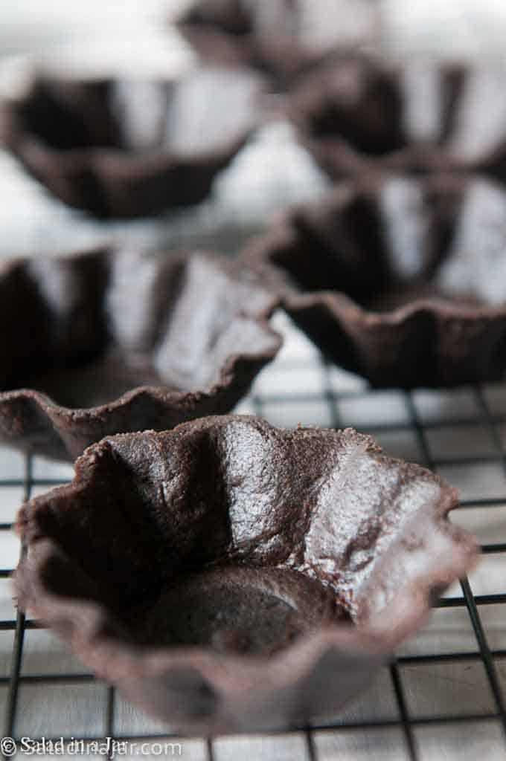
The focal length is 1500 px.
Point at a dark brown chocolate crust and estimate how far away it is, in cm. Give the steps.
Position in the image: (240, 568)
Endpoints: (15, 579), (472, 557)
Size in pixels = √((472 − 15)² + (579 − 557)²) = 458 px
Real size ≈ 8.3 cm
Depth = focal length × real size / size in pixels = 1500 × 8.3 / 458 = 27.2 cm
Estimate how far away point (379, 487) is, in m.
0.273
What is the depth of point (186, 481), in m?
0.280
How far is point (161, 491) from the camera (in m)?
0.279
